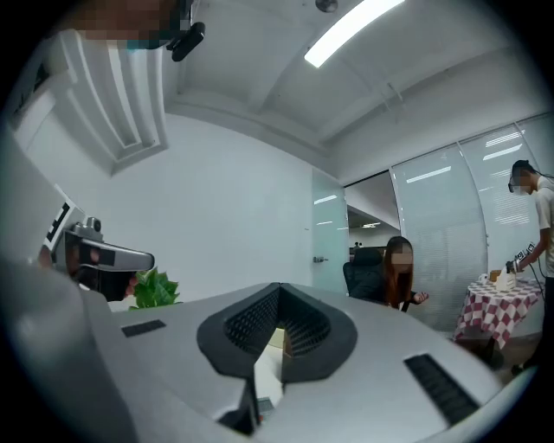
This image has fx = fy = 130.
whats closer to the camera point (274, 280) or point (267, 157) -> Point (274, 280) is closer to the camera.
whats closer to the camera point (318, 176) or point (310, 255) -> Point (310, 255) is closer to the camera.
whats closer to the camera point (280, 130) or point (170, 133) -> Point (170, 133) is closer to the camera.
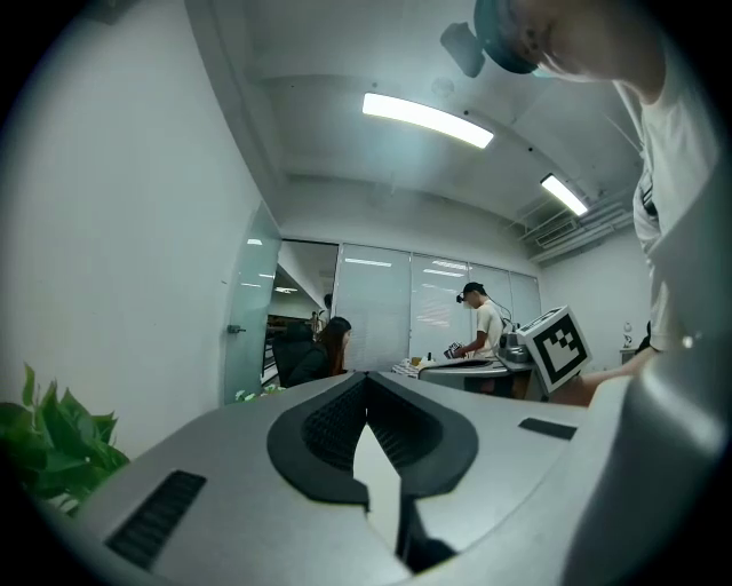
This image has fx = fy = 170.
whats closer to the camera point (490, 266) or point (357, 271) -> Point (357, 271) is closer to the camera.
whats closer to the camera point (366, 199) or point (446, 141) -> Point (446, 141) is closer to the camera.
